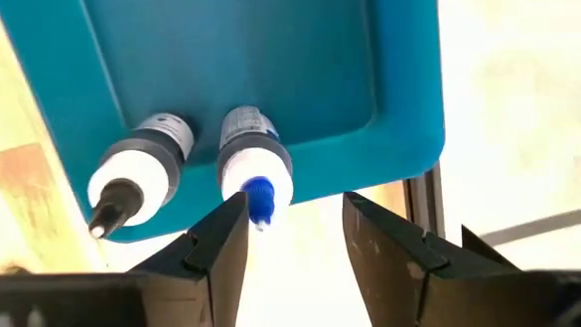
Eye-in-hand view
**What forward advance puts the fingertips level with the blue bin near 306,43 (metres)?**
That'd be 0.117m.

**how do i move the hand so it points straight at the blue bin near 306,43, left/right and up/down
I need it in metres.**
Translate 0.014m to the right and 0.047m up.

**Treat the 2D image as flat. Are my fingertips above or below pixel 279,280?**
The fingertips appear above pixel 279,280 in the 2D image.

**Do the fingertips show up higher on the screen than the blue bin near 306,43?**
No.

